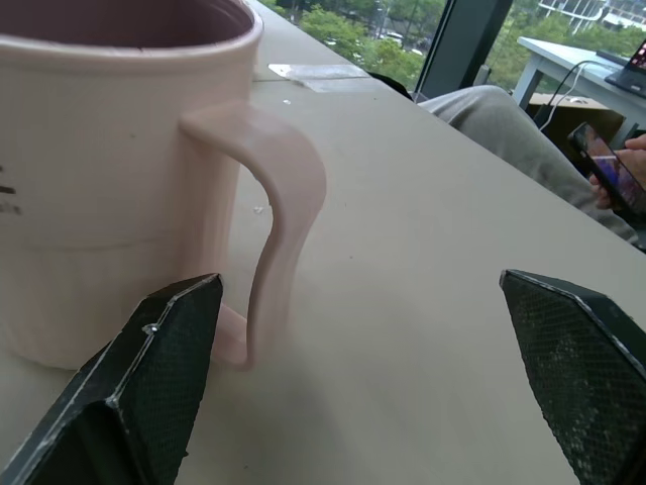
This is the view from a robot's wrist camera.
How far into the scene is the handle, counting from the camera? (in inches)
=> 3.2 in
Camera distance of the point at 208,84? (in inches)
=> 3.0 in
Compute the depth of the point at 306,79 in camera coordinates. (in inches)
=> 14.7 in
